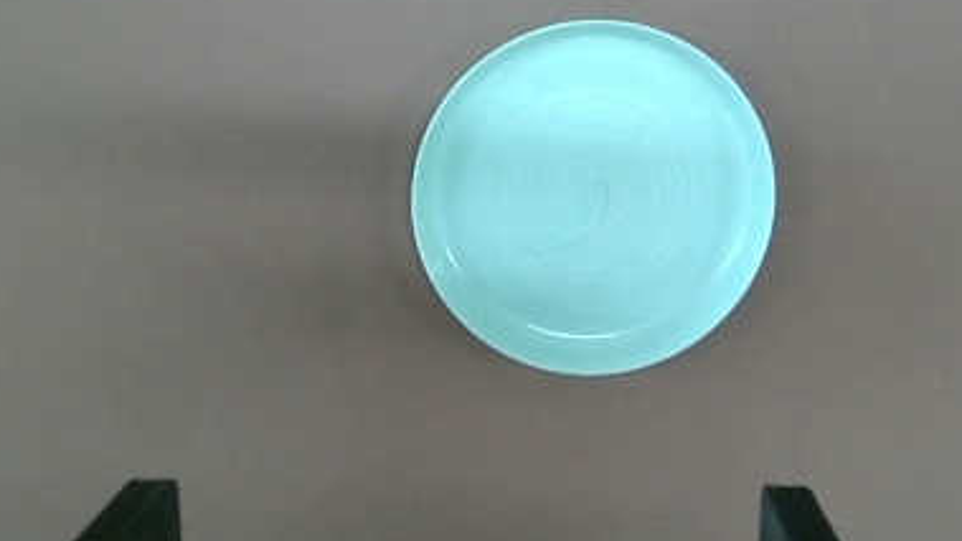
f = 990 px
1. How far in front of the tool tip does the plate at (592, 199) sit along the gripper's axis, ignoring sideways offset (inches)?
13.7
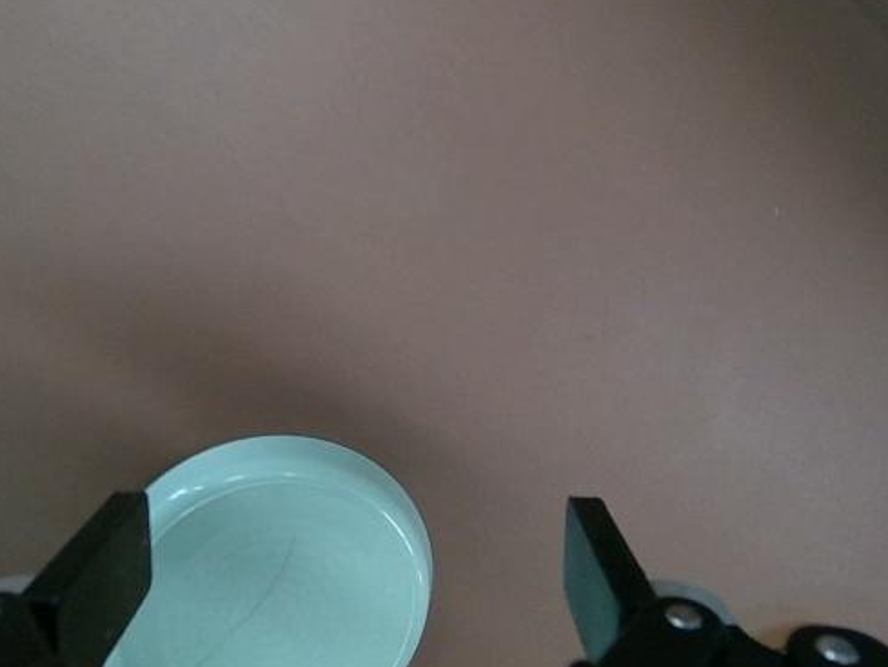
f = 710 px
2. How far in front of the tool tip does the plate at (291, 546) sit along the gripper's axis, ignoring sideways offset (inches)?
7.6
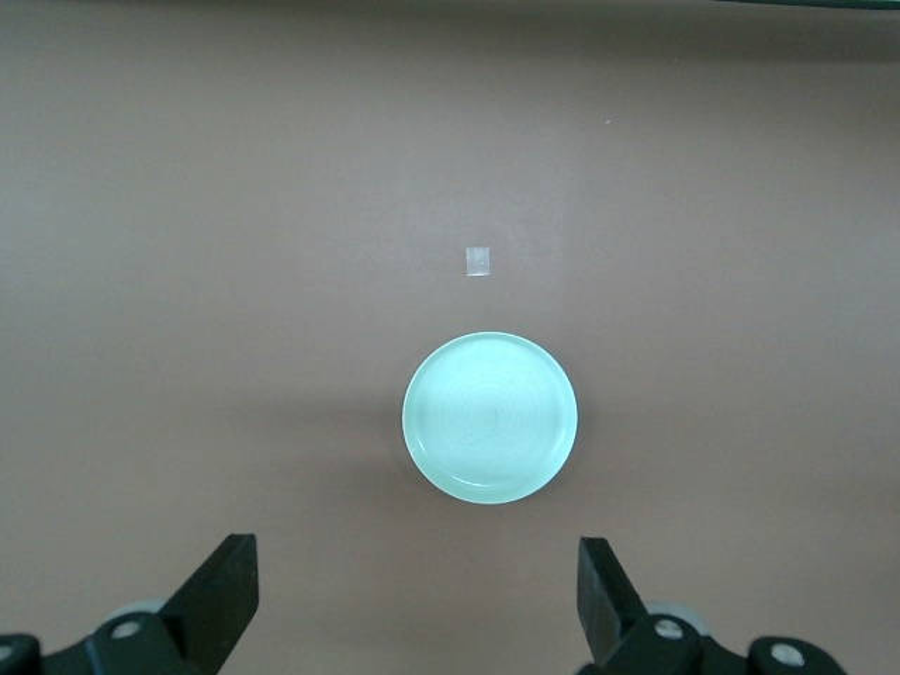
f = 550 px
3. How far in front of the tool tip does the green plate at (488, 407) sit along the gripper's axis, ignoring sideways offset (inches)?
16.6
